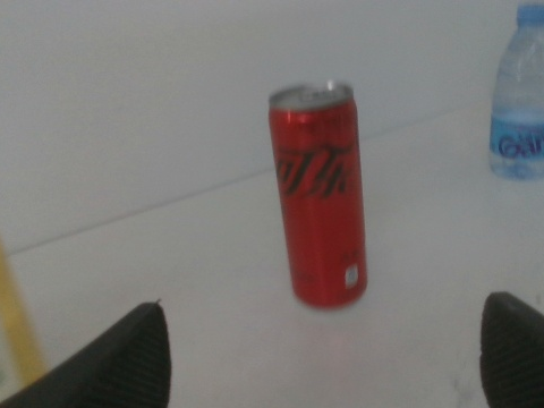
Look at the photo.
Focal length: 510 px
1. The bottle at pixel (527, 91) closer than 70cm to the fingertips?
Yes.
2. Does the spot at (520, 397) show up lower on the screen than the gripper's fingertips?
Yes.
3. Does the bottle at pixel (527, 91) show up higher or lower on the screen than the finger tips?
Higher.
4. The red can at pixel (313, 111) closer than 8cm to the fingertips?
No.
